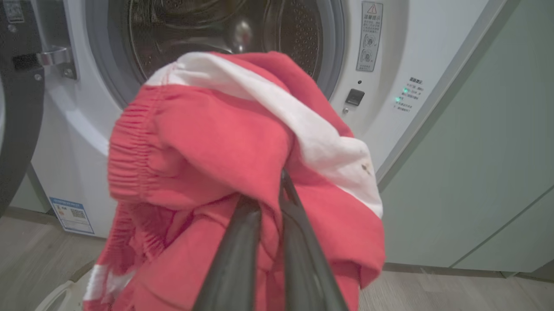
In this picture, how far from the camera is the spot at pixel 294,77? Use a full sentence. In camera coordinates, the spot at pixel 294,77 has a depth of 0.115 metres.
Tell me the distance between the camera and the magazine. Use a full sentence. I can't answer that: there isn't a magazine in the photo.
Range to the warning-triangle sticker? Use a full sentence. Measured from the camera, the warning-triangle sticker is 0.266 metres away.
